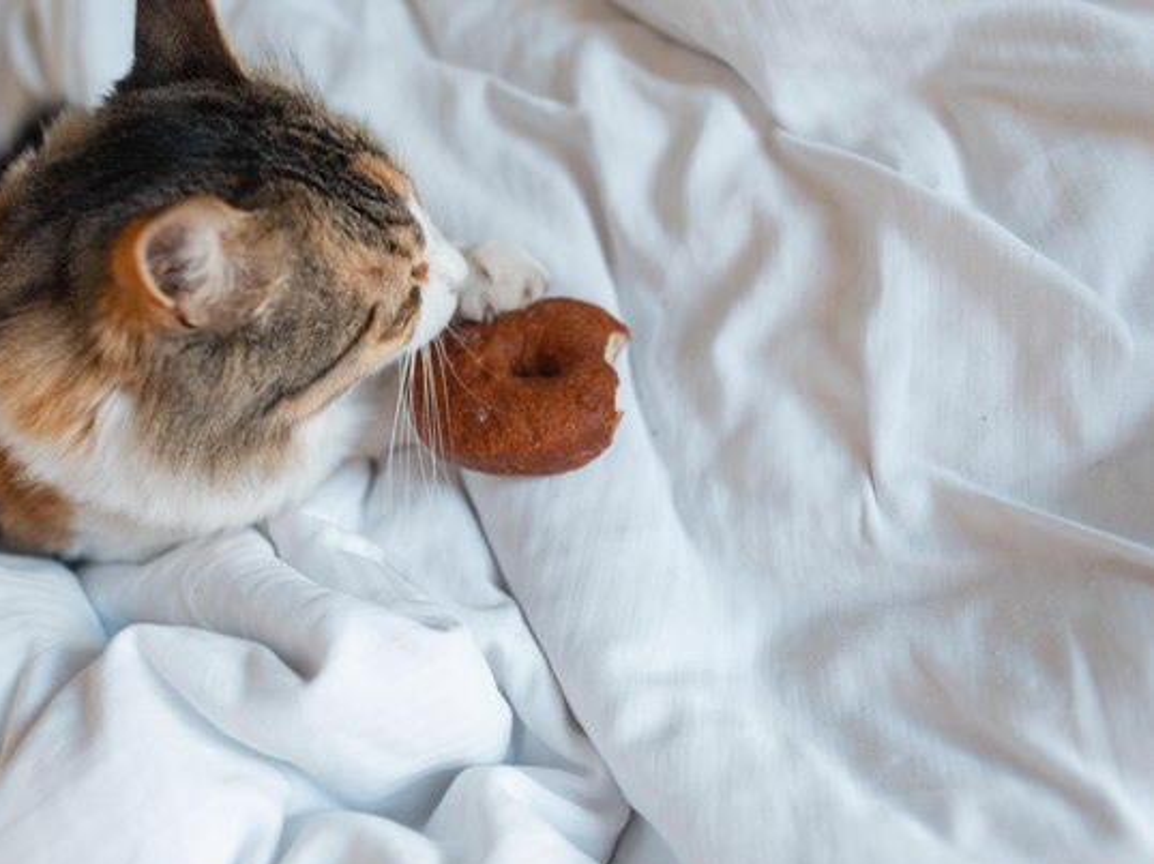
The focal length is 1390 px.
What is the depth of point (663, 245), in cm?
51.5
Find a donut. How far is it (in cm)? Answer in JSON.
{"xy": [522, 389], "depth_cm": 45.8}
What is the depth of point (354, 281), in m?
0.421
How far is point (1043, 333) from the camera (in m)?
0.455
